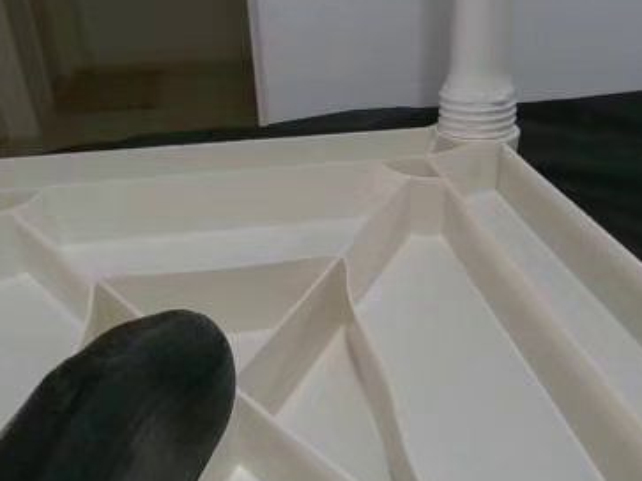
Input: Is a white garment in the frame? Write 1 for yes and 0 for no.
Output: 0
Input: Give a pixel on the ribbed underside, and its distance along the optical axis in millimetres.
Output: column 382, row 338, 308 mm
